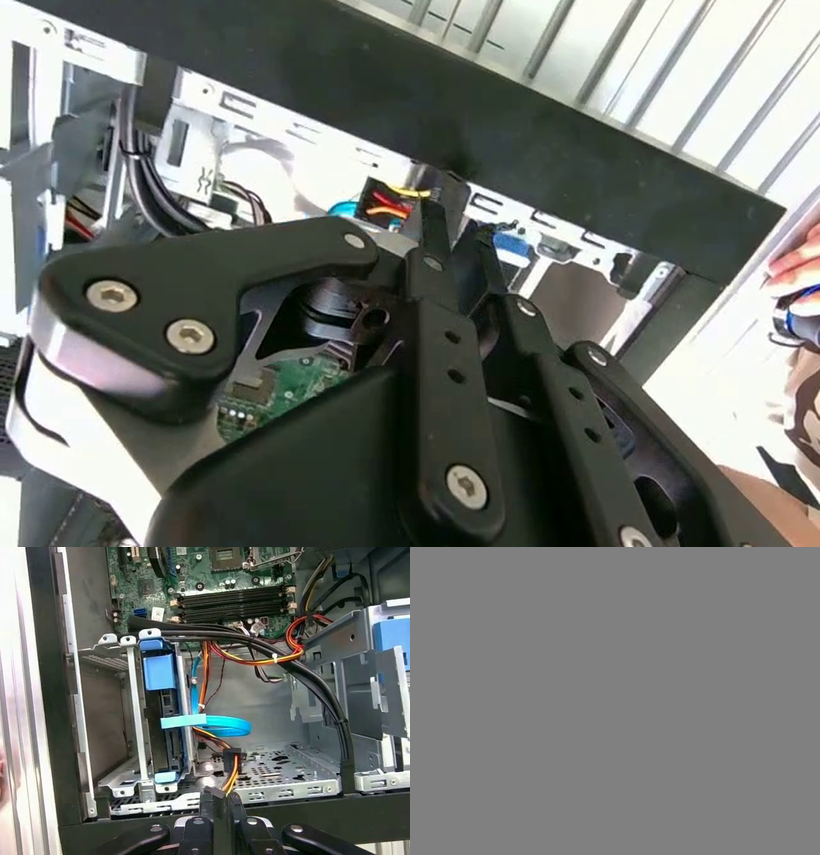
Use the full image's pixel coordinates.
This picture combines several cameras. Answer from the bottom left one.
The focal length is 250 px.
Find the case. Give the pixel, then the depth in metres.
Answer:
(358, 813), 0.184 metres

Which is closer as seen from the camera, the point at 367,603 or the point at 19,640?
the point at 367,603

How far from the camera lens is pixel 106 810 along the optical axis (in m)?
0.194

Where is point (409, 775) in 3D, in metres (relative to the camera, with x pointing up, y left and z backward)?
(-0.054, -0.154, -0.189)

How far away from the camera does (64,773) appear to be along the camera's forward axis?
188 millimetres

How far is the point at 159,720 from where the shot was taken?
0.681 feet

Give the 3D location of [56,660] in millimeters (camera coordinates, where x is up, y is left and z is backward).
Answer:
(32, 110, -187)

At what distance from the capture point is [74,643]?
0.193 metres

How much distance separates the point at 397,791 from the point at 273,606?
0.250m

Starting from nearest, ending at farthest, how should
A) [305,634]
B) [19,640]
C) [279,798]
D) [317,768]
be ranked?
[279,798]
[317,768]
[305,634]
[19,640]

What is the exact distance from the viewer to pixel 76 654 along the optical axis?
7.61 inches

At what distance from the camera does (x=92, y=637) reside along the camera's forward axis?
0.283 meters

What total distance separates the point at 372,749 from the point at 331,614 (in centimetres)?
21.6

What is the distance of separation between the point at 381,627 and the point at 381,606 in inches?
0.85

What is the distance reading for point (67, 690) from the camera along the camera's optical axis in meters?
0.188

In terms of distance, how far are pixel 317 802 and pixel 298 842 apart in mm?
98

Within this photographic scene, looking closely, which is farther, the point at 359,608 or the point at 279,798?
the point at 359,608

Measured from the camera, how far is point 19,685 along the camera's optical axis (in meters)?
0.367
